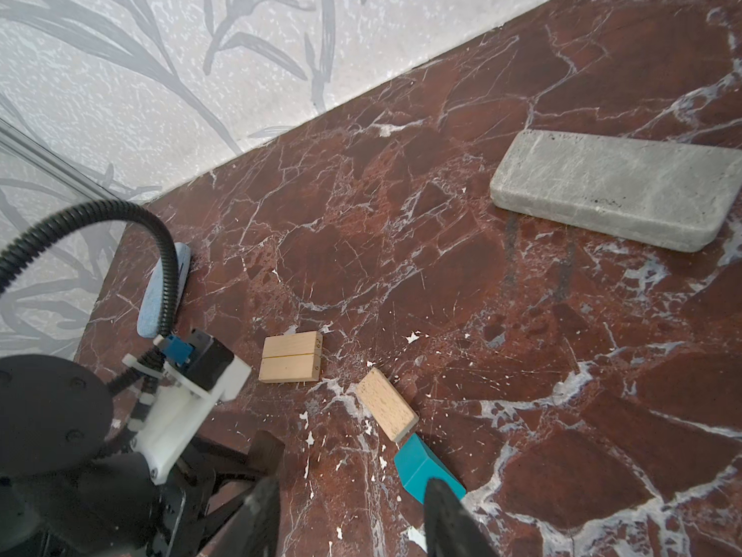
<question>In order to align with the blue cube located at [420, 466], should the arm translate left or right?</question>
<answer>Right.</answer>
<question>Question for the scene: gripper goes 9 inches ahead in its facing direction — is the blue cube located at [420, 466] still beyond it? Answer yes or no.</question>
<answer>No.</answer>
